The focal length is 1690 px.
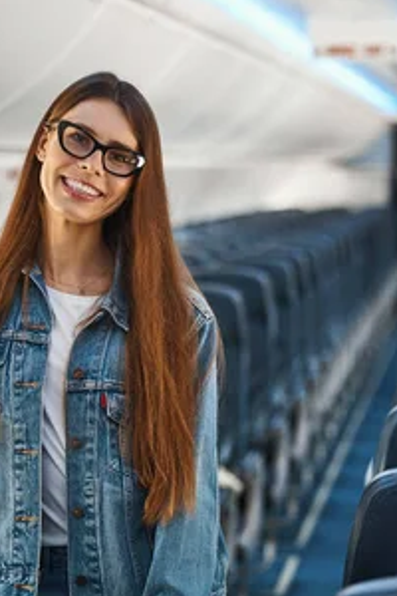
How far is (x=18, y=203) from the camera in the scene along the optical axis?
3.23m

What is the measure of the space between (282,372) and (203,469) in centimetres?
716

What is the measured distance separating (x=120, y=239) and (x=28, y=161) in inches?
9.0

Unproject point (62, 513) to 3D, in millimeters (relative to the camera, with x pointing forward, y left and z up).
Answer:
(3074, 249, -394)

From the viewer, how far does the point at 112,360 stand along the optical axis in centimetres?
309

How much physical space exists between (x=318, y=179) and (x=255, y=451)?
22.3 m

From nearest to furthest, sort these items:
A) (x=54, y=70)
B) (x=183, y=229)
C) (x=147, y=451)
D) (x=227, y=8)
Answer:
(x=147, y=451), (x=54, y=70), (x=227, y=8), (x=183, y=229)

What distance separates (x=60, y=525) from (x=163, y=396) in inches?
12.1

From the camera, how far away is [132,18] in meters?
9.88

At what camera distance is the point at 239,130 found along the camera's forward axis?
17.8 metres

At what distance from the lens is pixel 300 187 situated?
3105 cm

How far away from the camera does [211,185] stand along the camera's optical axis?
21.9 m

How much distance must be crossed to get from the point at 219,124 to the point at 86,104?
1323 centimetres

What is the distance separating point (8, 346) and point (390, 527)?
2.73ft

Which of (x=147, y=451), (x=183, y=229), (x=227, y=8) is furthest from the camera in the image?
(x=183, y=229)

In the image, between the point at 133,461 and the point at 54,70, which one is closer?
the point at 133,461

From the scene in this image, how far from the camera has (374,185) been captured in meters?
30.7

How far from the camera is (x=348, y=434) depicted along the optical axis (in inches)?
584

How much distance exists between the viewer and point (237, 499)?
28.0 feet

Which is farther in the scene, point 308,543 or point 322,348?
point 322,348

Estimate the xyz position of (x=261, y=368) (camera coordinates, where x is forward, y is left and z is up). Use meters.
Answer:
(9.07, -0.34, -0.38)

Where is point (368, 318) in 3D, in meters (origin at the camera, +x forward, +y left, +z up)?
(18.73, -1.88, -0.23)

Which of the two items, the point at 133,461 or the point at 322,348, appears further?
the point at 322,348
